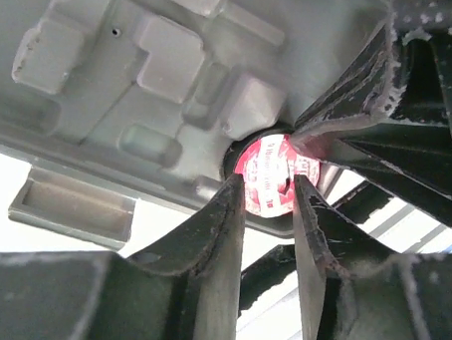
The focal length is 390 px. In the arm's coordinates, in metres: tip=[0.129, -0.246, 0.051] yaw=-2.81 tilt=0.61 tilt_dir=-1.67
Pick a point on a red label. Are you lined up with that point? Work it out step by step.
Red label: at (269, 164)
Spot straight below the gripper: (254, 161)
Error right in the picture ~ 0.007 m
Error up in the picture ~ -0.002 m
Picture right, in the arm's axes = (cos(yaw), sin(yaw)) = (cos(-2.81), sin(-2.81)) = (-0.946, -0.326)
Picture up, in the arm's axes = (-sin(yaw), cos(yaw)) = (0.326, -0.946)
Move = error right * picture right + error up * picture up = 0.007 * (-0.946, -0.326) + (-0.002) * (0.326, -0.946) = (-0.007, 0.000) m
New position = tip + move = (0.129, -0.246) + (-0.007, 0.000) = (0.122, -0.246) m
Length of the move = sqrt((-0.007)**2 + 0.000**2) = 0.007 m
Lined up (within 0.02 m)? 0.007 < 0.02, so yes
